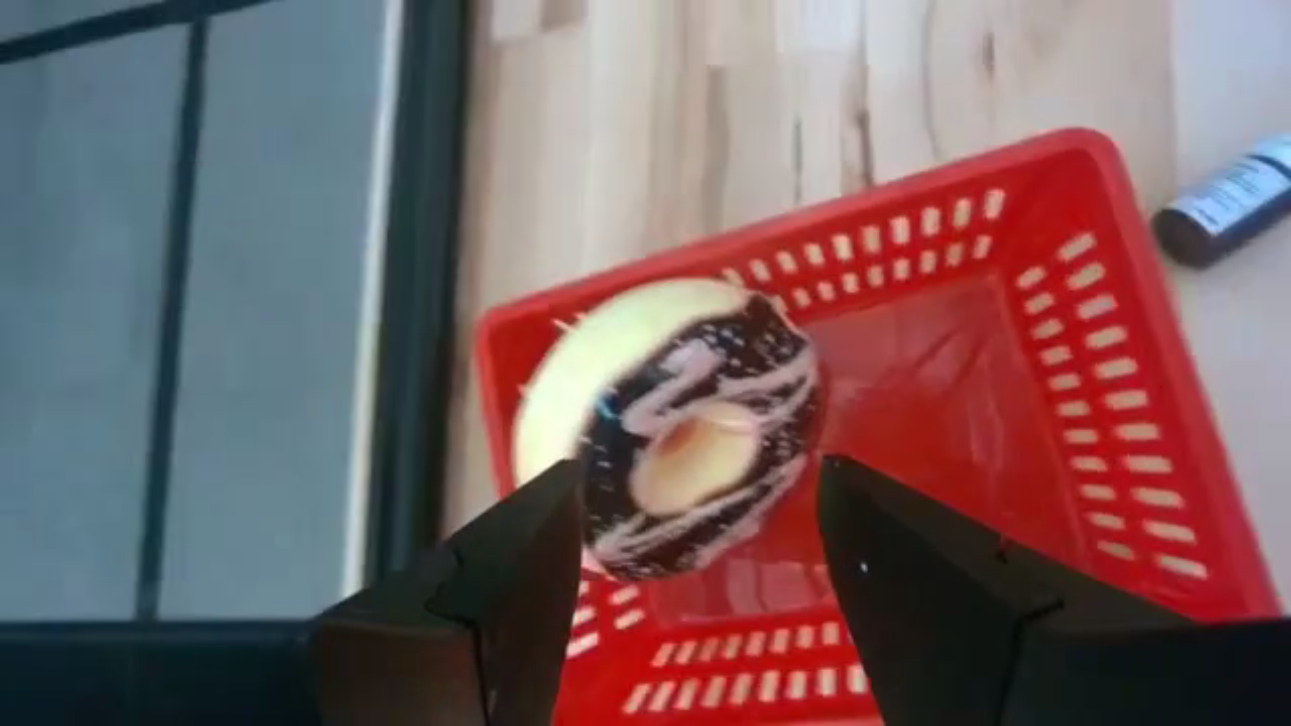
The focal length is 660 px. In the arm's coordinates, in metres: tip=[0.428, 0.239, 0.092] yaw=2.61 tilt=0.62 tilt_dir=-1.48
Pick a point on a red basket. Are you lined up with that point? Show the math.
Red basket: pixel (965, 281)
Spot straight below the gripper: (793, 476)
Gap right in the picture ≈ 0.047 m
Gap up in the picture ≈ 0.056 m
Picture right, in the arm's axes = (cos(yaw), sin(yaw)) = (cos(2.61), sin(2.61)) = (-0.862, 0.507)
Picture up, in the arm's axes = (-sin(yaw), cos(yaw)) = (-0.507, -0.862)
Move = gap right × picture right + gap up × picture up = 0.047 × (-0.862, 0.507) + 0.056 × (-0.507, -0.862) = (-0.069, -0.024) m
Target = tip + move = (0.428, 0.239) + (-0.069, -0.024) = (0.359, 0.215) m
Length of the move = √((-0.069)² + (-0.024)²) = 0.073 m
Lined up (within 0.02 m)? 0.073 ≥ 0.02, so no
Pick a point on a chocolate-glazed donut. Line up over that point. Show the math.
Chocolate-glazed donut: pixel (737, 361)
Spot straight below the gripper: (793, 476)
Gap right in the picture ≈ -0.005 m
Gap up in the picture ≈ 0.027 m
Picture right, in the arm's axes = (cos(yaw), sin(yaw)) = (cos(2.61), sin(2.61)) = (-0.862, 0.507)
Picture up, in the arm's axes = (-sin(yaw), cos(yaw)) = (-0.507, -0.862)
Move = gap right × picture right + gap up × picture up = -0.005 × (-0.862, 0.507) + 0.027 × (-0.507, -0.862) = (-0.009, -0.026) m
Target = tip + move = (0.428, 0.239) + (-0.009, -0.026) = (0.419, 0.213) m
Length of the move = √((-0.009)² + (-0.026)²) = 0.028 m
Already lined up (within 0.02 m)? 0.028 ≥ 0.02, so no
